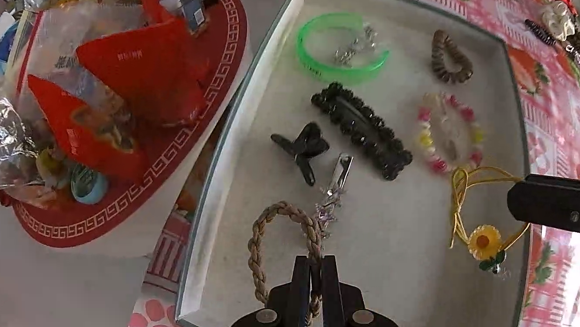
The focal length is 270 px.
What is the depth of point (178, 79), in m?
0.298
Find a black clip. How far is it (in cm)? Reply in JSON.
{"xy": [361, 127], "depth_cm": 17.5}
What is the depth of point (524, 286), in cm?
13.2
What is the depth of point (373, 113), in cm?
17.9
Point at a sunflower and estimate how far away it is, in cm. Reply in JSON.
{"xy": [482, 240], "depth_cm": 13.3}
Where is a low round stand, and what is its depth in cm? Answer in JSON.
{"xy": [172, 157], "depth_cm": 38.0}
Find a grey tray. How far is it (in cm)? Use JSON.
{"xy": [226, 140], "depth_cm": 14.6}
